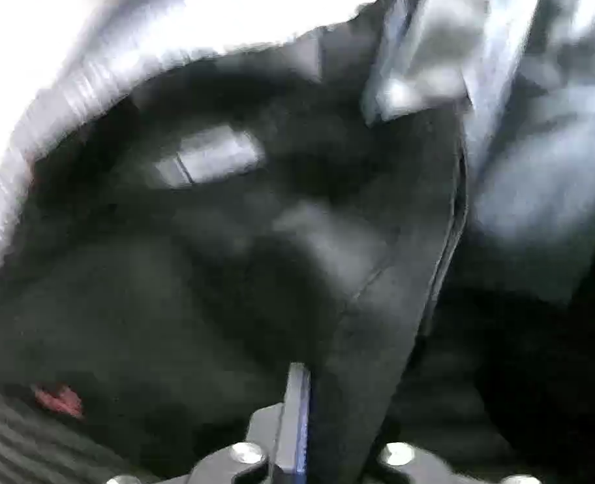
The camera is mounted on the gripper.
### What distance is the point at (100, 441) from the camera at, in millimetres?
248 millimetres

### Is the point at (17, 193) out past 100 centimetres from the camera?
no

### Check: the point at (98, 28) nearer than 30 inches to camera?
no

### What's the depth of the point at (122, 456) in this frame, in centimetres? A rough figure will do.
23 centimetres

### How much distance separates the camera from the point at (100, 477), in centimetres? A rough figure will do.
23 centimetres

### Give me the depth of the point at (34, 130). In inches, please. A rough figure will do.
28 inches

